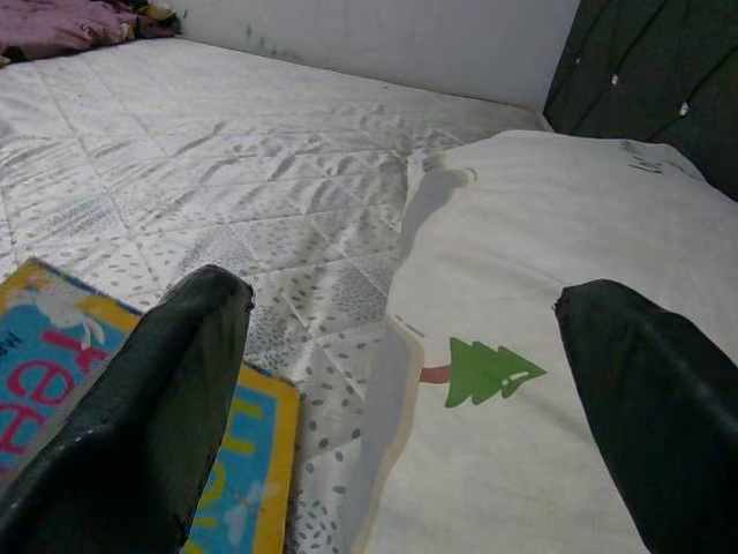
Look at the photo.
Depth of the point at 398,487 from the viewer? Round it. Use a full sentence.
From the lens, the point at 398,487 is about 8 in away.
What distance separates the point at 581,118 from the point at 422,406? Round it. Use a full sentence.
Measured point to point, the point at 581,118 and the point at 422,406 are 36 in apart.
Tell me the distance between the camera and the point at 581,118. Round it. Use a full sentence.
Seen from the camera, the point at 581,118 lies at a depth of 38 in.
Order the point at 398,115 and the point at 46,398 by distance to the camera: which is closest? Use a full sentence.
Depth-wise, of the point at 398,115 and the point at 46,398, the nearer is the point at 46,398.
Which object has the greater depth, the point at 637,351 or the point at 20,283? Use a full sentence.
Comparing how far the point at 637,351 and the point at 20,283 are from the camera, the farther is the point at 20,283.
